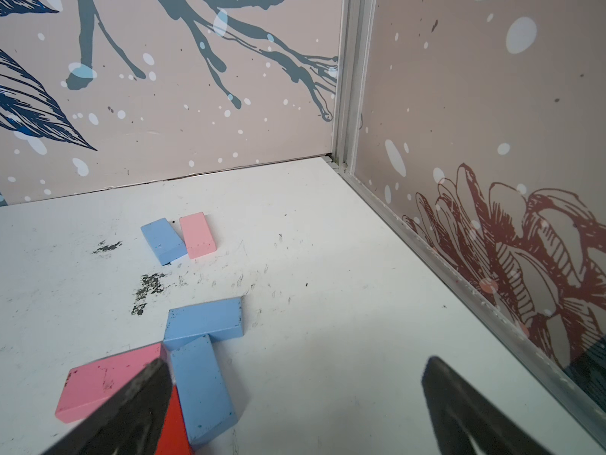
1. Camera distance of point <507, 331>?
~27.3 centimetres.
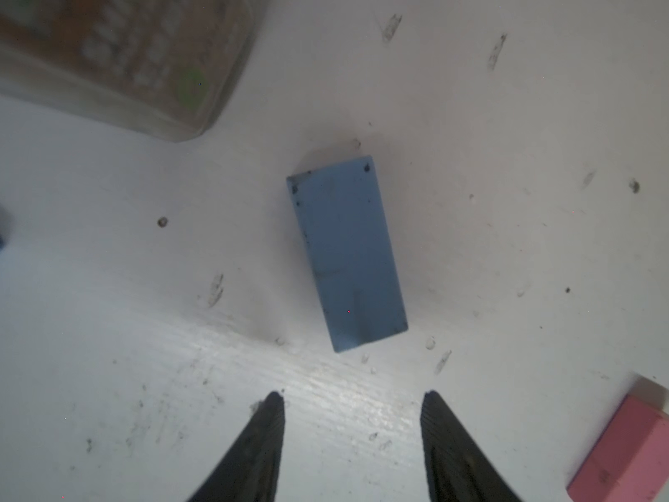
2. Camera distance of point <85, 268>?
~10.3 centimetres.
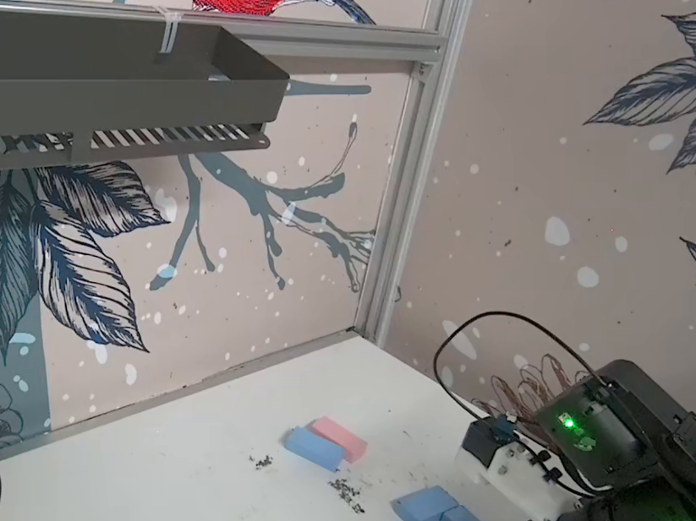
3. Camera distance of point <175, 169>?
~64.3 centimetres.
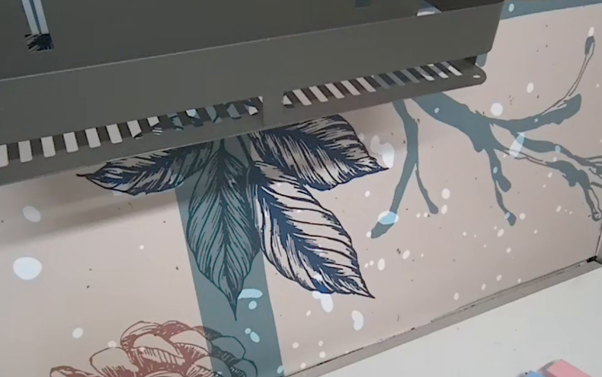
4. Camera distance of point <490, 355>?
~61.9 centimetres.
